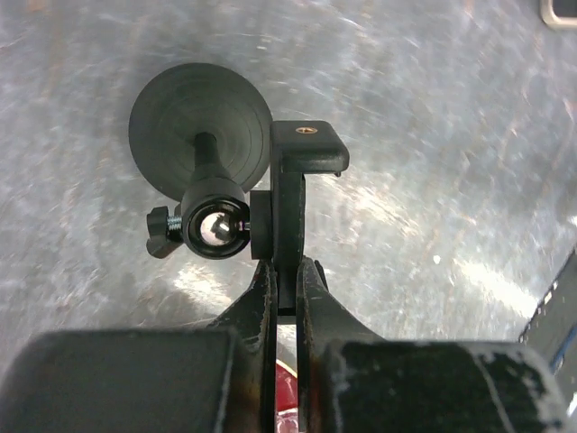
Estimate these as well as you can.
Prompt: 10 centimeters — is the point at (205, 229) closer than that to the camera?
Response: No

Prompt: I wonder if the point at (171, 80) is further away from the camera than the point at (180, 251).
Response: No

Prompt: Can you tell how far the point at (458, 158) is from the camera, in cm?
Response: 36

